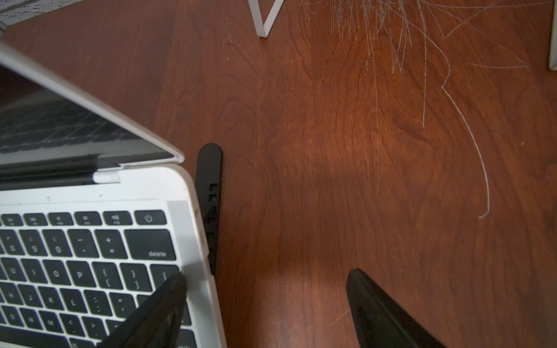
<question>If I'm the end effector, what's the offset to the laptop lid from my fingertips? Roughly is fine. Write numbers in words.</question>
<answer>Eighty-one millimetres left; sixty-six millimetres up; ten millimetres forward</answer>
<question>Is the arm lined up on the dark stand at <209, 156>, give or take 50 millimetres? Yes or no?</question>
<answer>No</answer>
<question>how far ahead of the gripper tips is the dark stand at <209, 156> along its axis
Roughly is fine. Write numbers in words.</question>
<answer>One hundred forty-five millimetres</answer>
